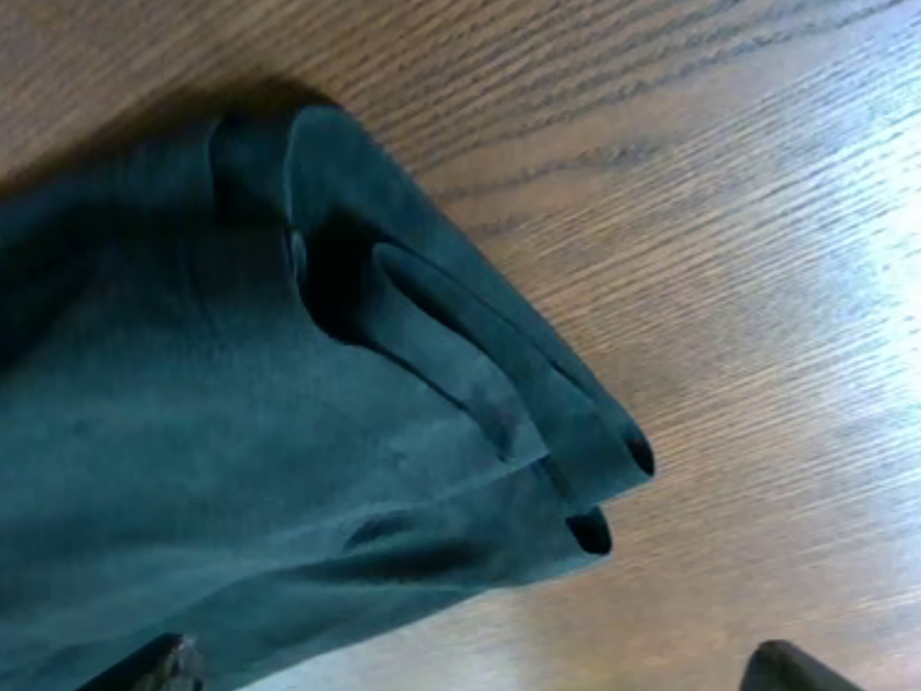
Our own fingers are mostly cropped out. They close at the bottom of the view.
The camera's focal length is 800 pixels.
the fabric at [192, 405] along-axis offset from the gripper tips (meters)	0.094
the fabric at [192, 405] L/R of the jaws	left
